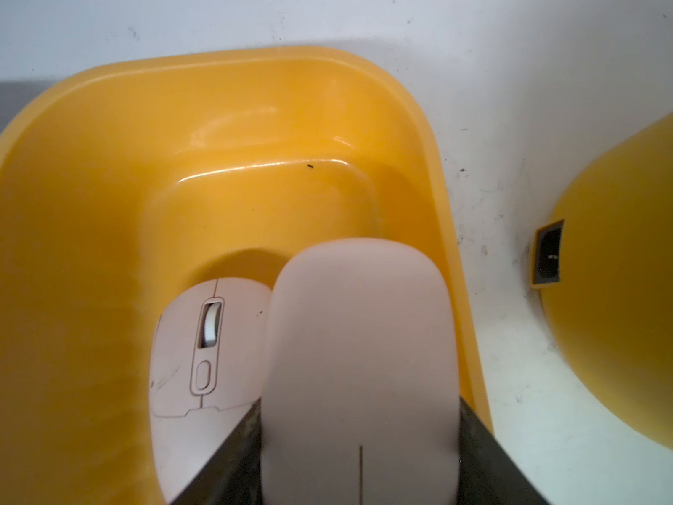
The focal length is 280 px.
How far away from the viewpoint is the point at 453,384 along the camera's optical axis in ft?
0.252

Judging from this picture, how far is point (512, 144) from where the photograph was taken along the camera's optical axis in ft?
0.576

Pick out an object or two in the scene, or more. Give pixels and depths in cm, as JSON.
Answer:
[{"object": "yellow box", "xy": [89, 174], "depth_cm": 13.3}, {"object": "pink mouse", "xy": [239, 362], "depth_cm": 12.6}]

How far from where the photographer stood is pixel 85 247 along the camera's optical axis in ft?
0.439

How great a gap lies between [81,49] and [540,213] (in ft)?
1.012

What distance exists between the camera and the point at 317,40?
0.628 ft

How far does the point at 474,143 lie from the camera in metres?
0.176

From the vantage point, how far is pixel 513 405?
0.497ft

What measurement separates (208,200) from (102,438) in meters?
0.113

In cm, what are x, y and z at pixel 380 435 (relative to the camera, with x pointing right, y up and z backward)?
(1.2, -4.4, -7.3)

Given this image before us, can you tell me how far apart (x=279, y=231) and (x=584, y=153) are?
0.669 feet

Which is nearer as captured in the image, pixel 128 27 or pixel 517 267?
pixel 517 267

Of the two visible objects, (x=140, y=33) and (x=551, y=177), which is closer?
(x=551, y=177)

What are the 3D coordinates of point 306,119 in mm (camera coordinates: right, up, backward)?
(-14, 62, -142)

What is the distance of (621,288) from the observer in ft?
0.339

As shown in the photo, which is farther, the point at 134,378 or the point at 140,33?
the point at 140,33

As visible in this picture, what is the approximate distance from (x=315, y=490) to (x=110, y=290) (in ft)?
0.427

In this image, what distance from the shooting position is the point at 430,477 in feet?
0.232
